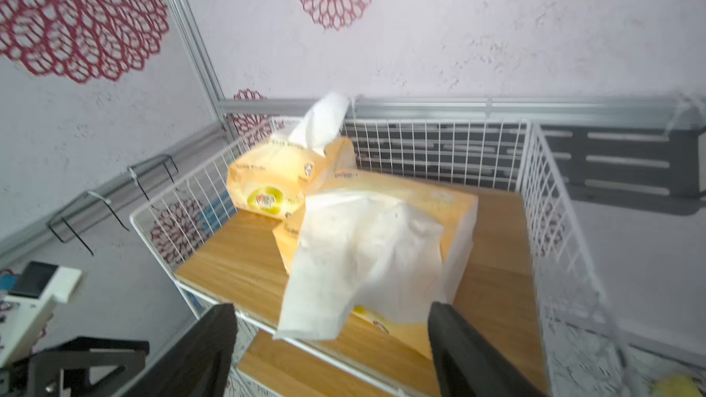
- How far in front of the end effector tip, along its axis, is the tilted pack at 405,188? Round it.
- 11cm in the pointing direction.
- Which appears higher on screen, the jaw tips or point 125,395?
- The jaw tips are higher in the image.
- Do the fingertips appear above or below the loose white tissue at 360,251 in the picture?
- In the picture, the fingertips are below the loose white tissue at 360,251.
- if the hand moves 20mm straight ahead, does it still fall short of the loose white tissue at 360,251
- yes
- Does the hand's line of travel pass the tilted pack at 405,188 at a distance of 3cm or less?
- no
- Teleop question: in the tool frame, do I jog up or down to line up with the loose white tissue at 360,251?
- Shift down.
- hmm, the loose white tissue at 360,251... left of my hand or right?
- I'm going with right.
